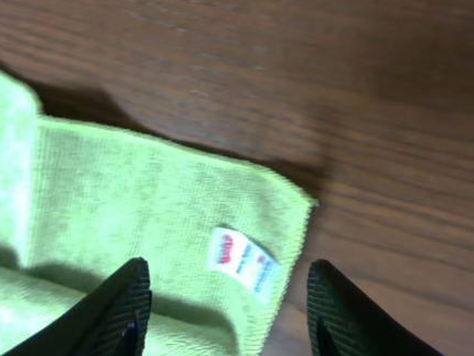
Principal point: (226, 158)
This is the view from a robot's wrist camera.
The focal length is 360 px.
[request] With the camera at the origin and axes x right, y up, z backward, what are the coordinates of the white tag in centimeters?
[reply] (0.6, -4.9, -17.4)
